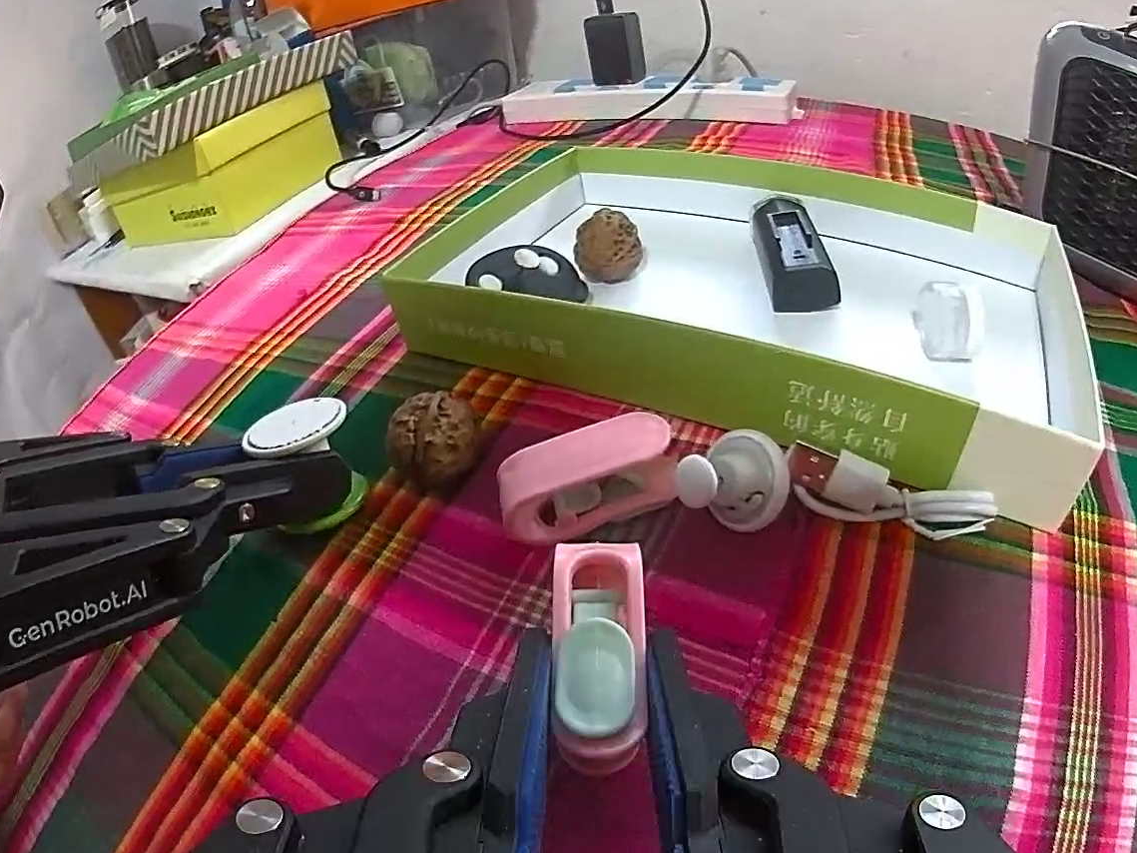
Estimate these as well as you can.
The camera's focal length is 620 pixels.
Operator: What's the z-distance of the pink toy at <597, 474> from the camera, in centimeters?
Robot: 14.8 centimeters
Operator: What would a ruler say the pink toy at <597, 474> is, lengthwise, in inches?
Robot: 1.7 inches
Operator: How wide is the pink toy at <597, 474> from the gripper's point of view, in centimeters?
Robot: 2.5 centimeters
